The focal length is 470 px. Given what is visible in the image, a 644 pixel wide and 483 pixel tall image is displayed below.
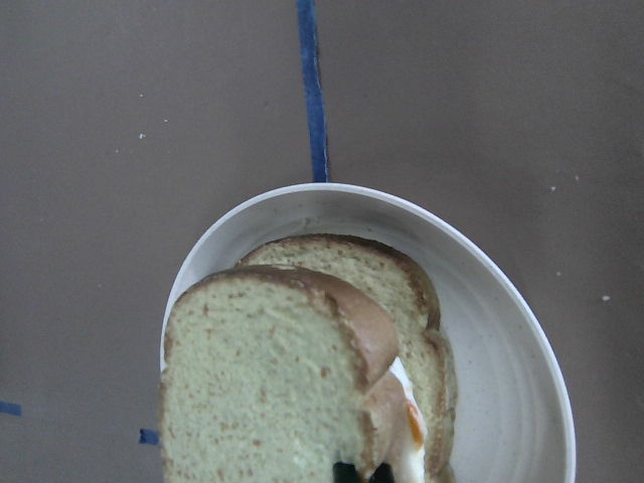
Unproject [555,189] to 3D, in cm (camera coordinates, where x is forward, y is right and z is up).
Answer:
(18.2, 9.1, 2.0)

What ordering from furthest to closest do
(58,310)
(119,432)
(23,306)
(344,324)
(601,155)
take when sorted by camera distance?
(23,306)
(58,310)
(119,432)
(601,155)
(344,324)

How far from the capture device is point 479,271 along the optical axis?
0.649 feet

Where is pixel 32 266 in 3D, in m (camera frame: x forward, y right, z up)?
(0.364, -0.227, -0.021)

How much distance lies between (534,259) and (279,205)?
0.112m

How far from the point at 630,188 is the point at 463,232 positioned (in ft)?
0.205

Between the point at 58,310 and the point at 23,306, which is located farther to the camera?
the point at 23,306

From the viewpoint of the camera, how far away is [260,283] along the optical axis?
0.495 ft

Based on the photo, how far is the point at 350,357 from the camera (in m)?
0.136

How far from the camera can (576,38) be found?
17.4cm

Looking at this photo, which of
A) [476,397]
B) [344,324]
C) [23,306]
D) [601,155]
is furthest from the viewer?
[23,306]

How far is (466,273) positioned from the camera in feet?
0.658

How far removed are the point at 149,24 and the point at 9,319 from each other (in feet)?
0.902

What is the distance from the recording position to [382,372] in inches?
5.63

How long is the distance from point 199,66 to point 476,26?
0.151m

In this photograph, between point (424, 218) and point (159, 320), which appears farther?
point (159, 320)

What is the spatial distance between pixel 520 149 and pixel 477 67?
0.126ft

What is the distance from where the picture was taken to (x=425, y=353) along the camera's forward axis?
189 millimetres

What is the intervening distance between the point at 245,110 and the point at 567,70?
0.154 m

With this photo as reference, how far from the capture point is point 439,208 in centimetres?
20.4

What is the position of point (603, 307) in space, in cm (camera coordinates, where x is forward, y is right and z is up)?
(17.9, 10.8, -2.6)

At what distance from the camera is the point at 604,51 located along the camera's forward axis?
0.559 ft

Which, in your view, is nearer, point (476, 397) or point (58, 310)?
point (476, 397)
